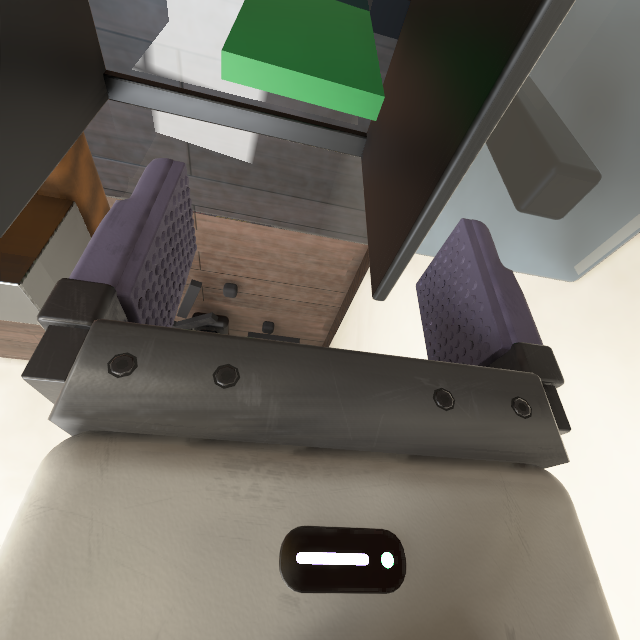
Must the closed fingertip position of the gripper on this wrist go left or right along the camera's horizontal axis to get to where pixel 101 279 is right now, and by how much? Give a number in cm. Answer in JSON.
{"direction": "left", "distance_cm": 4.8}

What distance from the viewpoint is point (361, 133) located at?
311 millimetres

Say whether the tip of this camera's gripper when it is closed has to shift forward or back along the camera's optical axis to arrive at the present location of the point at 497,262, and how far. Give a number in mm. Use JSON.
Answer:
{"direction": "back", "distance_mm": 19}

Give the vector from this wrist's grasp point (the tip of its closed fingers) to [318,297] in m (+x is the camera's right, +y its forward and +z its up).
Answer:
(-0.008, 1.703, 0.088)

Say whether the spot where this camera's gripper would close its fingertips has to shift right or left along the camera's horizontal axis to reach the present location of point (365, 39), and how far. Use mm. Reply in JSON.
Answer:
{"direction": "right", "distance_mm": 28}

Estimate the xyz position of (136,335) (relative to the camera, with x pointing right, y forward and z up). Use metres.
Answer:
(-0.034, 0.063, -0.003)

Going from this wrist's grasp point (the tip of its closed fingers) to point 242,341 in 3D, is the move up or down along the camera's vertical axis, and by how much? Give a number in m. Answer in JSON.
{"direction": "down", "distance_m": 0.036}

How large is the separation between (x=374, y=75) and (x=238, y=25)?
75 millimetres

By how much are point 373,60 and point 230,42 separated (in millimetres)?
81

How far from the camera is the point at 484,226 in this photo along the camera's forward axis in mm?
118

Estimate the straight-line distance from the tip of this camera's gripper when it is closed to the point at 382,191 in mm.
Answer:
134

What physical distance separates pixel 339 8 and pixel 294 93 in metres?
0.117

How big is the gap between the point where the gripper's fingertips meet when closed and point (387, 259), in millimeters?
93

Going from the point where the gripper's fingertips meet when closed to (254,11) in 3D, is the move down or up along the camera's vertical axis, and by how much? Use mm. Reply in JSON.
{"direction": "up", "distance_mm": 141}

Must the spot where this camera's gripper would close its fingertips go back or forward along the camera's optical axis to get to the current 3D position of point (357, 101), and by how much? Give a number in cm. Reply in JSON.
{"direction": "forward", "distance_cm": 4.7}

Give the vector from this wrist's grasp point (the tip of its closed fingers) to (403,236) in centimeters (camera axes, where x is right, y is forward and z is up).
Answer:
(4.6, 6.2, 1.4)

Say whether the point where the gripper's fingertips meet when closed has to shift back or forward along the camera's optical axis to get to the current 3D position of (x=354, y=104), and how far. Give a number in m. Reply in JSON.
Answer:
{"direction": "forward", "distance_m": 0.048}

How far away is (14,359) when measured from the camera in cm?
251.9

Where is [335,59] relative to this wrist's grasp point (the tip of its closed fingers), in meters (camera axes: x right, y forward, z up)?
(0.008, 0.056, 0.107)

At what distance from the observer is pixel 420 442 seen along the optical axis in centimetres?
6.4
